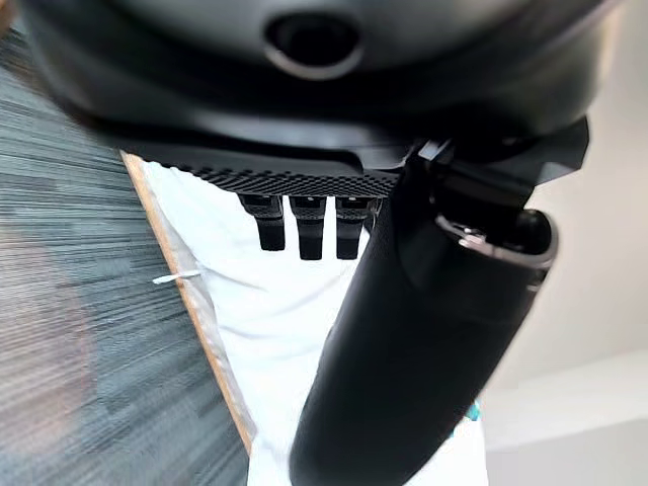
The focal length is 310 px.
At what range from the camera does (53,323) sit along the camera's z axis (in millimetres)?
571

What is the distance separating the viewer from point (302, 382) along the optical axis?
437mm

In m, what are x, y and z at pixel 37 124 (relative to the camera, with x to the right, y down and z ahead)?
(-0.669, -0.290, 0.678)

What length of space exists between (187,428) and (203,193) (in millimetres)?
587

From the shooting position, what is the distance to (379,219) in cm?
6.6

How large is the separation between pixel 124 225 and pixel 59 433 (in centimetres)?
46.1

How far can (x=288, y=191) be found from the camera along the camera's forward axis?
93 mm

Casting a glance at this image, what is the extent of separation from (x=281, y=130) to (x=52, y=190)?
85.8 centimetres

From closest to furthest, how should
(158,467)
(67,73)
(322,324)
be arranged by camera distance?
(67,73) < (322,324) < (158,467)

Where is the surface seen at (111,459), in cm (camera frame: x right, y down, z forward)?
(-42.2, 38.1, 56.9)

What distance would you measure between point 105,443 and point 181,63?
2.526 feet

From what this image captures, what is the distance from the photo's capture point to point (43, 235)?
61.0 centimetres

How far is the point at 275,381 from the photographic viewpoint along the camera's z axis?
44.4cm

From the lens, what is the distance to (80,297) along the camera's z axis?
2.060 ft

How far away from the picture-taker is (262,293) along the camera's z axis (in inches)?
17.44

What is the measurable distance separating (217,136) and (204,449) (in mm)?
889

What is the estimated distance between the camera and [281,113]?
0.049m

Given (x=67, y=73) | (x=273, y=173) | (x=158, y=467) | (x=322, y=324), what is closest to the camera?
(x=67, y=73)

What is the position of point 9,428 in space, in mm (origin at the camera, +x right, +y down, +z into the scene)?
(-512, 271, 464)

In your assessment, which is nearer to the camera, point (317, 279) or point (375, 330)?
point (375, 330)

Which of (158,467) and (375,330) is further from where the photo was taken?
(158,467)

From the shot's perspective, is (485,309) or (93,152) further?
(93,152)

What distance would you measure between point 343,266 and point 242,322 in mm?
171
